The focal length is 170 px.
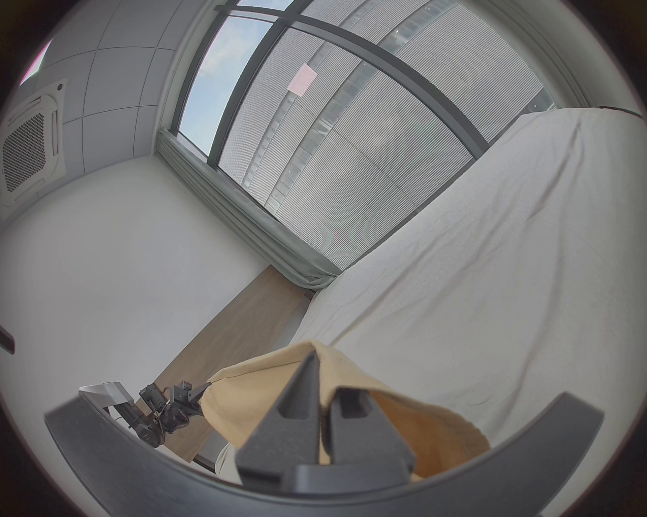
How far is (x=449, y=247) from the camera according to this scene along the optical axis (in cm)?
47.6

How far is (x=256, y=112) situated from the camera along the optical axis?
105.2cm

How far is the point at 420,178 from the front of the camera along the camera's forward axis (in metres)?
0.962

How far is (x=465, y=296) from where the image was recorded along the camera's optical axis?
31.2 centimetres

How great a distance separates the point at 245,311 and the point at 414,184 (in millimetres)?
1399

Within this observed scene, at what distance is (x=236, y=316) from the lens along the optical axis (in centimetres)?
105.1

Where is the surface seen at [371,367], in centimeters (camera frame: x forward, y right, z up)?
(39.8, 12.6, -27.9)

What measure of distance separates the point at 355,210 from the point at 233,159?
116.2cm

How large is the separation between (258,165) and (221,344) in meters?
1.328

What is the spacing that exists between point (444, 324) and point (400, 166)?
39.57 inches

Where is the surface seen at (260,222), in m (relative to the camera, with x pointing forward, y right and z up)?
(1.317, -0.486, 0.288)

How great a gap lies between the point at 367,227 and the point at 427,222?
52.0cm

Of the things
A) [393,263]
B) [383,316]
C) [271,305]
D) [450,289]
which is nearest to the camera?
[450,289]

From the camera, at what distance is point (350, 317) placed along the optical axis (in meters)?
0.705

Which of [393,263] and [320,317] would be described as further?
[320,317]

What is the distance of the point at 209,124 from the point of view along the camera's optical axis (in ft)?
4.081

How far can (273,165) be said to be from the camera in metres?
1.229

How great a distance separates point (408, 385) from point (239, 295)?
45.52 inches

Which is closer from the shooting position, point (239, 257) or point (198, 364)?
point (198, 364)

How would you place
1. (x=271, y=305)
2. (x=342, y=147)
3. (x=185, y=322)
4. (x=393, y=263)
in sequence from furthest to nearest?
(x=271, y=305) > (x=342, y=147) > (x=185, y=322) > (x=393, y=263)

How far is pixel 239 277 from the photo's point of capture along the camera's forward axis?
1.269 meters

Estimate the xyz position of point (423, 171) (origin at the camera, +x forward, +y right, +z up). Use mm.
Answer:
(934, 636, 550)

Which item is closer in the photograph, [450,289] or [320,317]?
[450,289]
